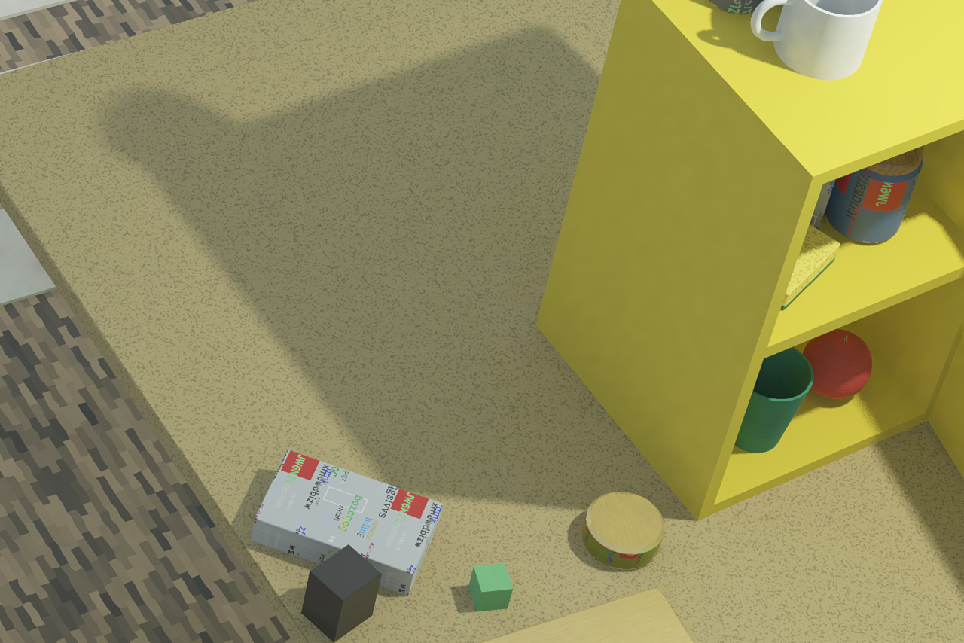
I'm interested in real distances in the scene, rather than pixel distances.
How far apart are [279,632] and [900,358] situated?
0.997m

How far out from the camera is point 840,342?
3703 millimetres

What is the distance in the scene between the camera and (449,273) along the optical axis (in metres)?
3.802

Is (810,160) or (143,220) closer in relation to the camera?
(810,160)

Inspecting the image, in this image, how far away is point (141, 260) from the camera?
373.7 cm

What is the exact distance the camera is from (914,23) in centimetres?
340.4

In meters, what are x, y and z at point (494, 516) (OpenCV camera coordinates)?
(0.013, 0.208, 3.573)

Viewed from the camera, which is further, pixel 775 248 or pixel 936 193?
pixel 936 193

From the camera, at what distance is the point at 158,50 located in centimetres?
396.9

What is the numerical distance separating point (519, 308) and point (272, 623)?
29.75 inches

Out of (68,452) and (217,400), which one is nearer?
(217,400)

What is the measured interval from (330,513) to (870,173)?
0.664m

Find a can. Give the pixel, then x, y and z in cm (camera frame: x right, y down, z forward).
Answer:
(623, 530), at (15.0, 22.1, 354.2)

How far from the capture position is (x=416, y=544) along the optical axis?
3480mm

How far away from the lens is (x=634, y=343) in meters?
3.604

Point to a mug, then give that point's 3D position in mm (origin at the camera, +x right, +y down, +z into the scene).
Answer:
[820, 35], at (332, -281, 3282)

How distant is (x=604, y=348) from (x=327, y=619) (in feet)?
1.548

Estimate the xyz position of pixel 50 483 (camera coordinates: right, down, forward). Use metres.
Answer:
(-0.572, 0.214, 4.433)

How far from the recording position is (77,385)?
455.4cm
